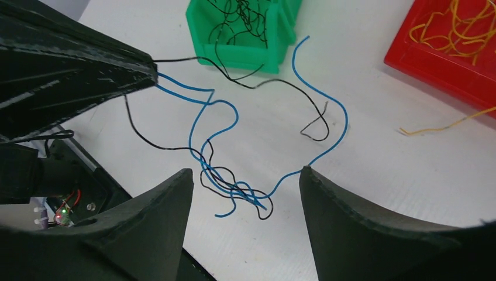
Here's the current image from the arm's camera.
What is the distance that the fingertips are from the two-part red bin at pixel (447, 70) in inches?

Roughly 8.1 in.

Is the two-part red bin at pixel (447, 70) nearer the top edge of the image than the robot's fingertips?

Yes.

